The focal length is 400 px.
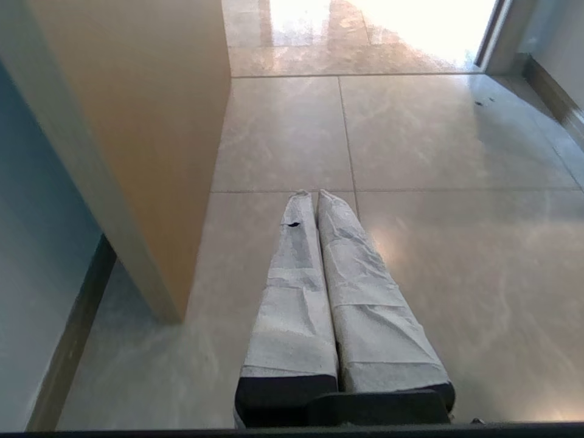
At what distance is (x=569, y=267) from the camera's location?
0.897m

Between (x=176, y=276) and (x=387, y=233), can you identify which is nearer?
(x=176, y=276)

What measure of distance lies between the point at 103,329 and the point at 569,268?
3.346 ft

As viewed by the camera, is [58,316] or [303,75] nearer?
[58,316]

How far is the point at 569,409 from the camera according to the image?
700 millimetres

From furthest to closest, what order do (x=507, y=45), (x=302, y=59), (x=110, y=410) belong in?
(x=302, y=59) > (x=507, y=45) > (x=110, y=410)

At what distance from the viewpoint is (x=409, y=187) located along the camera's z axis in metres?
1.081

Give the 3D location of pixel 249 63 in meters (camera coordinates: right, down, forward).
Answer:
(-0.168, -0.606, 1.554)

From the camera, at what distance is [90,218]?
85.2cm

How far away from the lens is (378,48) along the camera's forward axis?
5.314 feet

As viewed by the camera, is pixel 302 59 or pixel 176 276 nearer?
pixel 176 276

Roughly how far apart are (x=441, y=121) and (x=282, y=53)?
703 millimetres

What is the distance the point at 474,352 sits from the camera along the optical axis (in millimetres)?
769

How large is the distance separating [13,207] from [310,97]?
39.57 inches

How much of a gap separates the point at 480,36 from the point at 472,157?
0.605 metres

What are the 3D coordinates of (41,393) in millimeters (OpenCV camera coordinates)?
(-427, 298, 655)

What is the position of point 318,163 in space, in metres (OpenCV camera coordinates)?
(0.075, -0.157, 1.149)

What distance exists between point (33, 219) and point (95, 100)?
32.3 cm

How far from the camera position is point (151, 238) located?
2.071ft

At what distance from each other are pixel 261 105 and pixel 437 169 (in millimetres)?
611

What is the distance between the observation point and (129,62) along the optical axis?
558mm

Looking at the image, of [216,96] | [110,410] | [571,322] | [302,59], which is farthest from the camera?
[302,59]

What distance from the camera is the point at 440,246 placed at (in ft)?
3.099
